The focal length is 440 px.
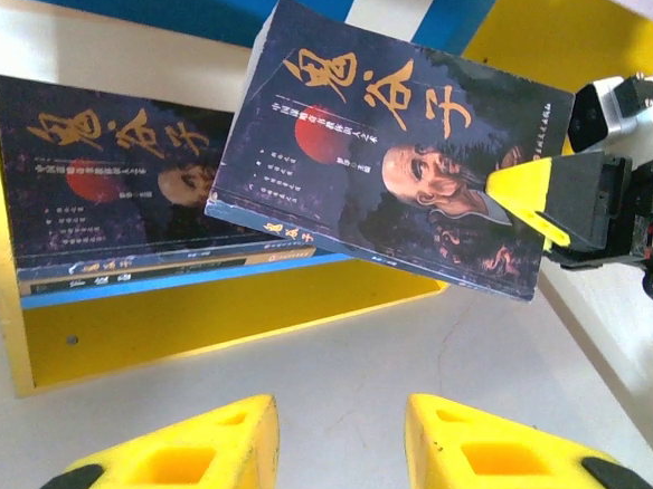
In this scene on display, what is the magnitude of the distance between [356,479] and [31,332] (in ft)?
1.050

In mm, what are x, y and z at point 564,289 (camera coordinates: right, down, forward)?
(426, 81, 774)

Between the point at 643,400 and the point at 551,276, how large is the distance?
0.787 feet

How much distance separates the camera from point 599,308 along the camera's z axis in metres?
0.723

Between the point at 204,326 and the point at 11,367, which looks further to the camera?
the point at 204,326

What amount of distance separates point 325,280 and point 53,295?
32.3 centimetres

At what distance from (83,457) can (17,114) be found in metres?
0.258

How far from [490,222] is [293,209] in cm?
12.4

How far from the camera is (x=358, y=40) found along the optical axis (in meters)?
0.280

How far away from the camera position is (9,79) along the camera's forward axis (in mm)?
301

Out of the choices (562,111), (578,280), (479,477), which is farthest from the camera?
(578,280)

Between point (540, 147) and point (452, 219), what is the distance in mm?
79

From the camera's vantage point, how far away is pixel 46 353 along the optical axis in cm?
37.1

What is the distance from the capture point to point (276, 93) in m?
0.267

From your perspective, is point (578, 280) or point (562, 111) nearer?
point (562, 111)

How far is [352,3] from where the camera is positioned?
61.4 cm

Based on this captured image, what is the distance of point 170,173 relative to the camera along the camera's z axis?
32.7 cm

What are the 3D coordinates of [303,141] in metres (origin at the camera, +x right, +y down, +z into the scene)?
(-0.014, -0.062, 0.265)

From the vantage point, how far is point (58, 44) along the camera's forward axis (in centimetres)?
53.0

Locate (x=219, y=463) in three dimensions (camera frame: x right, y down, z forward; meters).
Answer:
(-0.016, 0.033, 0.064)

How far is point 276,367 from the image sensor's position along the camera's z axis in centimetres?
45.6

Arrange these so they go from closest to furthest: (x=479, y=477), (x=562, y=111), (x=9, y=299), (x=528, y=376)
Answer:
(x=479, y=477) → (x=9, y=299) → (x=562, y=111) → (x=528, y=376)
